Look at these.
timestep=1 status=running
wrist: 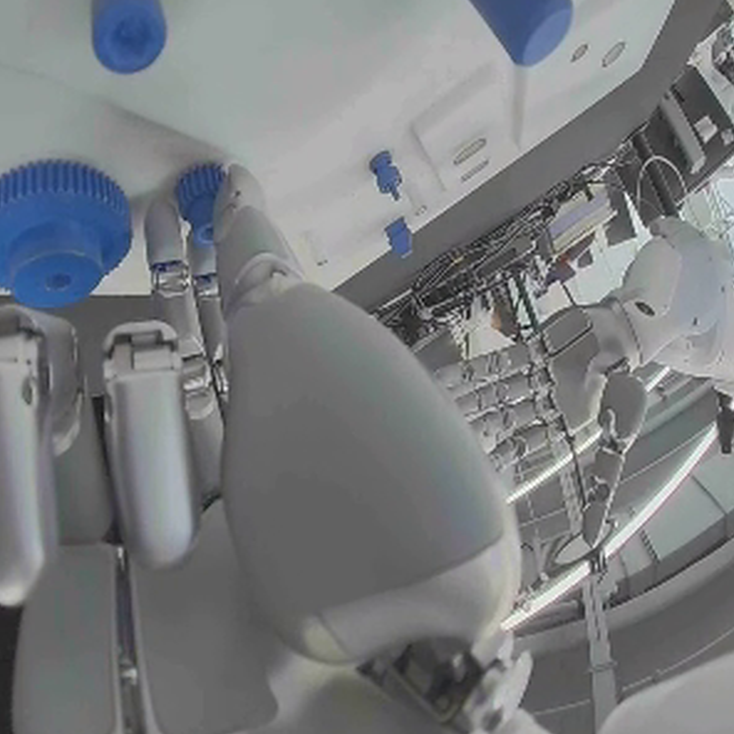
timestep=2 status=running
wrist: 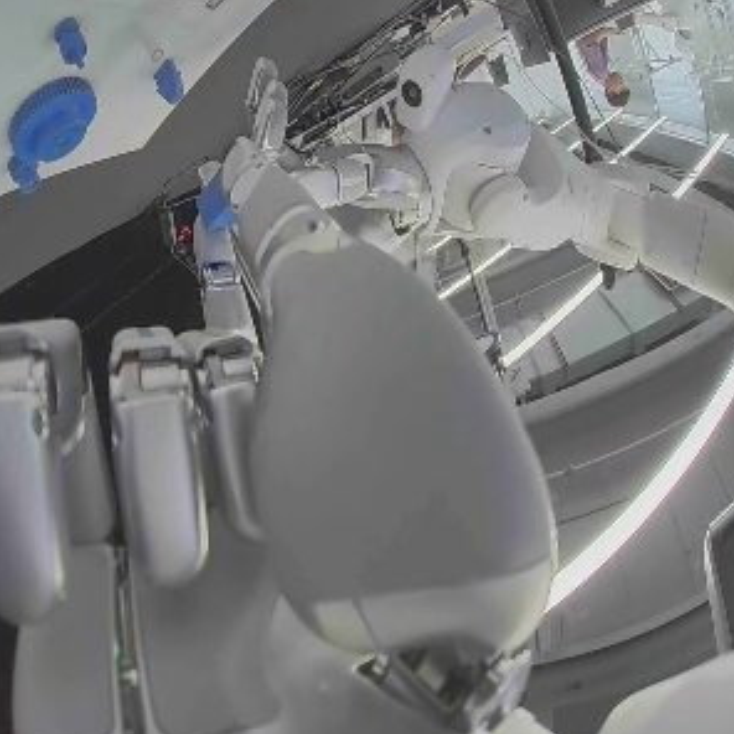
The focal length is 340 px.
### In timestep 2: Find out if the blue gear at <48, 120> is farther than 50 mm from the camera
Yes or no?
yes

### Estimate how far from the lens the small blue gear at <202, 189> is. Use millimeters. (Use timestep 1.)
approximately 106 mm

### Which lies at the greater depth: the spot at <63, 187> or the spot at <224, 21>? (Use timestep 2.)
the spot at <63, 187>

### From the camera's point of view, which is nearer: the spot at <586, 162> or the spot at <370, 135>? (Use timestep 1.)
the spot at <370, 135>

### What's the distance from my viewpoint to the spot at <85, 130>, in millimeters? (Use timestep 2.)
approximately 139 mm

